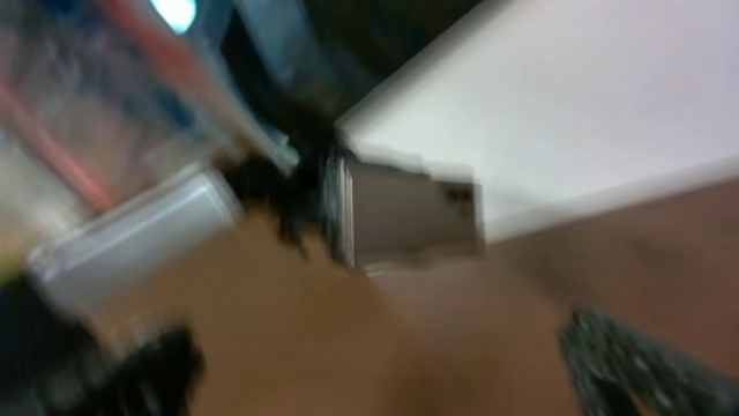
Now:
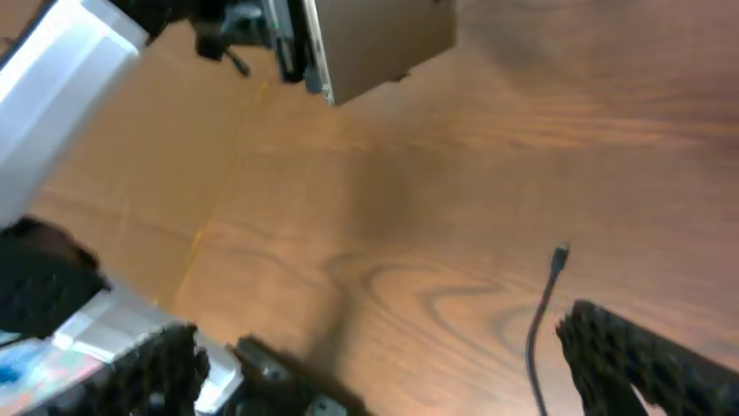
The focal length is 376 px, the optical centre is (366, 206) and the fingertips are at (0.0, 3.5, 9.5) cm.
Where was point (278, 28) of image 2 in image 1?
[330, 217]
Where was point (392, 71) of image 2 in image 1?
[408, 243]
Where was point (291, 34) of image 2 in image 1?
[334, 216]
